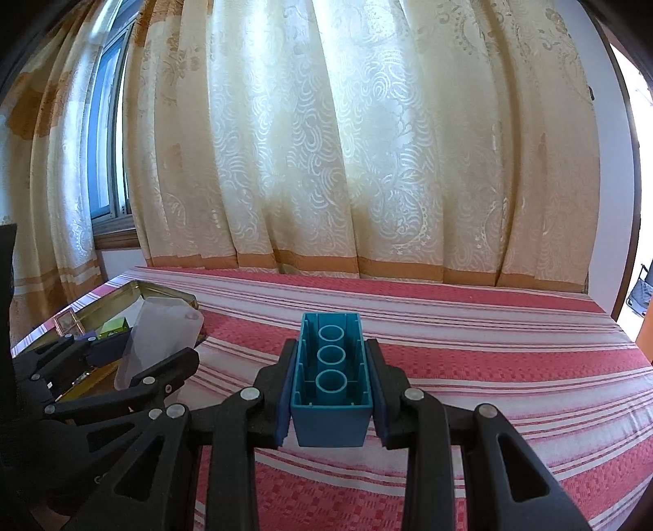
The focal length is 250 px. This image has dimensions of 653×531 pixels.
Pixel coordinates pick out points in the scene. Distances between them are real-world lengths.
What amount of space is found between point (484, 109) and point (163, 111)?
62.2 centimetres

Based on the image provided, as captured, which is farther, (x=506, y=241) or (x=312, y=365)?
(x=506, y=241)

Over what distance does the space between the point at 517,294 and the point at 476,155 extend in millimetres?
248

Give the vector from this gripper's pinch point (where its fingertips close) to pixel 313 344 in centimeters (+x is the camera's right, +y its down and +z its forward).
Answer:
(-1.0, -0.3, 0.1)

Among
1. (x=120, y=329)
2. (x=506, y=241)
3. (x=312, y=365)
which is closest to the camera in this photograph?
(x=312, y=365)

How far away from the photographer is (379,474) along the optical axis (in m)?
0.133

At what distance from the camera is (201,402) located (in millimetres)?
192

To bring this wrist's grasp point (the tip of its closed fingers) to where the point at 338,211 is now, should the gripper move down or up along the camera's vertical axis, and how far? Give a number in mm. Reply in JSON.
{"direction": "up", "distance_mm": 150}

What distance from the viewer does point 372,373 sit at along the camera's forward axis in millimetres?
94

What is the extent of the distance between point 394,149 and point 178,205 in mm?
454

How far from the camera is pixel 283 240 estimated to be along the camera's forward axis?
0.465 meters

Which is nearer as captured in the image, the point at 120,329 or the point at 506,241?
the point at 120,329

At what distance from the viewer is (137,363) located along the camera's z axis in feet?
0.421

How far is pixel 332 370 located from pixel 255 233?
39.6 cm

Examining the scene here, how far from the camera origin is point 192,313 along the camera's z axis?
0.498ft

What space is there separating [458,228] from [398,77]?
26.3 centimetres

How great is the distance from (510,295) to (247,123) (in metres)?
0.566

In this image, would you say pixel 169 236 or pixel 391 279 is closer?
pixel 391 279

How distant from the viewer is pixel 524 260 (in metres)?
0.350

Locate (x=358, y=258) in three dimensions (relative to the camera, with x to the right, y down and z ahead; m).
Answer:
(0.051, -0.040, 0.447)

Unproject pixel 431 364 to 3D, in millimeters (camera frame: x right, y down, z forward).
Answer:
(105, 86, 233)

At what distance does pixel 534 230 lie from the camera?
0.320 m

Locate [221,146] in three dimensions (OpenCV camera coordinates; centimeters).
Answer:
(-19.2, -23.8, 36.8)

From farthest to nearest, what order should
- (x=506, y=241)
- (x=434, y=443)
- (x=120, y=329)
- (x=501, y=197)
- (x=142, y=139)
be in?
(x=142, y=139)
(x=506, y=241)
(x=501, y=197)
(x=120, y=329)
(x=434, y=443)

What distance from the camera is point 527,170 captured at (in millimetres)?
275

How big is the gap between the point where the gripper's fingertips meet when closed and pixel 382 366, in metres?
0.040

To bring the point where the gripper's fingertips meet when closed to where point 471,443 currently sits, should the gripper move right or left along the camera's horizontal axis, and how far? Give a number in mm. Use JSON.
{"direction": "right", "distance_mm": 44}
